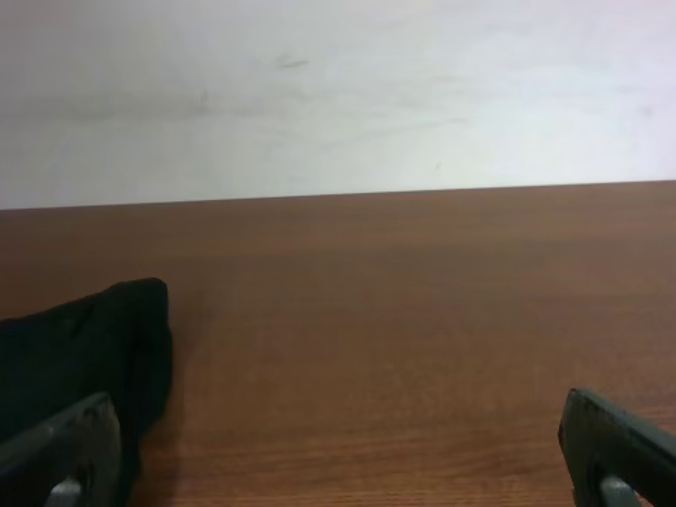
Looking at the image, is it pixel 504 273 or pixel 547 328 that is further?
pixel 504 273

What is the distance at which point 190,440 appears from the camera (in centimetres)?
29.3

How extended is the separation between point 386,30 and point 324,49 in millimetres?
76

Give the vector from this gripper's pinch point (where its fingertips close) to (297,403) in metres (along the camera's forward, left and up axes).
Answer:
(0.220, 0.028, -0.069)

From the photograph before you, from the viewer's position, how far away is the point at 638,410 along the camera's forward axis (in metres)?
0.296

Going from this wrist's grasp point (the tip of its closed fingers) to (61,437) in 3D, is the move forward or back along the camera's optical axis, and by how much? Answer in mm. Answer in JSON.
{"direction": "back", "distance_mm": 19}

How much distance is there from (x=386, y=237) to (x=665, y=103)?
0.413 metres

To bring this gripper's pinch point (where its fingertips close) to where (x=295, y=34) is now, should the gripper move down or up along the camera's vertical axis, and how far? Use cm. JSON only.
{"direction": "up", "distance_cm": 29.1}

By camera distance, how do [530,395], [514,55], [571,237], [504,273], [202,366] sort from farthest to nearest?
[514,55] → [571,237] → [504,273] → [202,366] → [530,395]

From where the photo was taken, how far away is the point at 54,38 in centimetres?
53.4

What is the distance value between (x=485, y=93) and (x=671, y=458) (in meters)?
0.574

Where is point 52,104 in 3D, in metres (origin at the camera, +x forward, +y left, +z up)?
(0.570, 0.355, 0.185)

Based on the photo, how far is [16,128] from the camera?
0.583m

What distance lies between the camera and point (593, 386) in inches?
12.43

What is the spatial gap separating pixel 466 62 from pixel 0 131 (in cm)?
59.4

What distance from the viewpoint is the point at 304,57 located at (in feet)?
1.798

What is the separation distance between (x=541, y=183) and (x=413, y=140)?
195mm

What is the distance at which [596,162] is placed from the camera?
618 mm

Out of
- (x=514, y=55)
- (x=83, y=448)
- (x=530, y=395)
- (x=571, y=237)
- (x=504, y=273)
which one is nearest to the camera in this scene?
(x=83, y=448)

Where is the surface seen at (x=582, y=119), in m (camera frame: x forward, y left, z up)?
(0.589, -0.319, 0.175)

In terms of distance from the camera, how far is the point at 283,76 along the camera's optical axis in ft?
1.832

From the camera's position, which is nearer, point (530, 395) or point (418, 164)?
point (530, 395)

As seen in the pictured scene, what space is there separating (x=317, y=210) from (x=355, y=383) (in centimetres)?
30.3

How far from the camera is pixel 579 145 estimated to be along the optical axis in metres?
0.605

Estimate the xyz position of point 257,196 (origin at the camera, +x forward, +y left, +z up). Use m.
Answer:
(0.634, 0.112, 0.079)

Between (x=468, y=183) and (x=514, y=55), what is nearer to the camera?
(x=514, y=55)

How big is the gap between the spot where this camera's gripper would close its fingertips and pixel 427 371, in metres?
0.255
